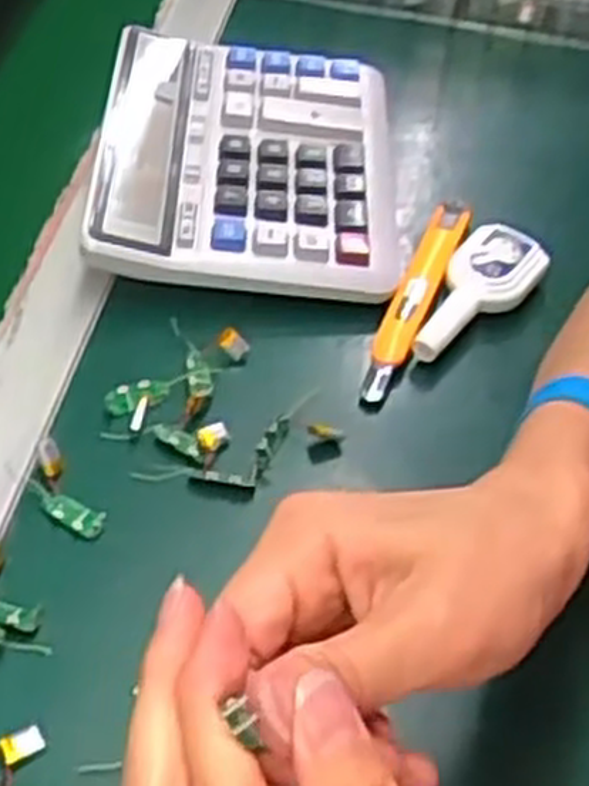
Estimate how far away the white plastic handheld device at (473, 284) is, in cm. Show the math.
Edge pixels: (526, 234), (417, 362)
Physical span across the line of sight ≈ 8.2 cm
Apparent span = sqrt((526 - 417)^2 + (362 - 234)^2) = 168 px
Focal length ≈ 1120 px
Distance = focal length * physical span / apparent span = 1120 * 8.2 / 168 = 54.7 cm
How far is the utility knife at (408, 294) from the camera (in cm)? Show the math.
Edge pixels: (457, 204), (363, 407)
Physical span across the line of sight ≈ 11.0 cm
Apparent span = sqrt((457 - 363)^2 + (407 - 204)^2) = 224 px
Distance = focal length * physical span / apparent span = 1120 * 11.0 / 224 = 55.0 cm
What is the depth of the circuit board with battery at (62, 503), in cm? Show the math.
Edge pixels: (38, 448), (100, 535)
Physical span across the line of sight ≈ 4.5 cm
Apparent span = sqrt((100 - 38)^2 + (535 - 448)^2) = 107 px
Distance = focal length * physical span / apparent span = 1120 * 4.5 / 107 = 47.1 cm
